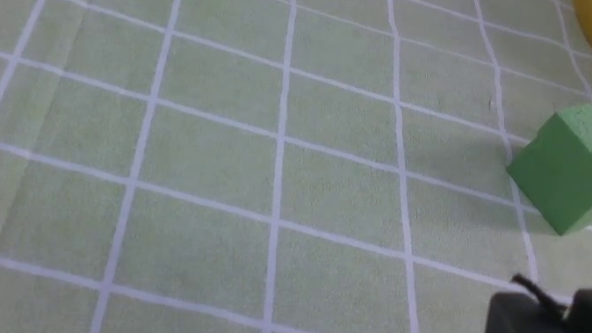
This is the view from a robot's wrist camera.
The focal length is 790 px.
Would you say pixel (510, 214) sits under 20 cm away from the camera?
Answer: No
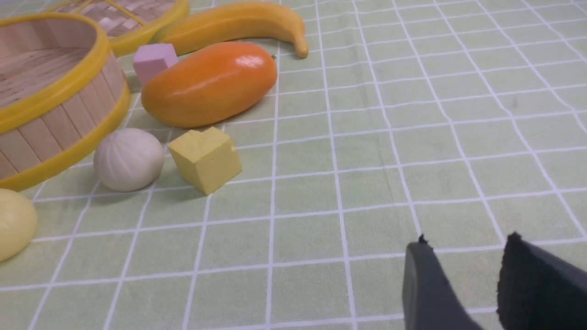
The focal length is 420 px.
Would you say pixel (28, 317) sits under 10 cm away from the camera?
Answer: No
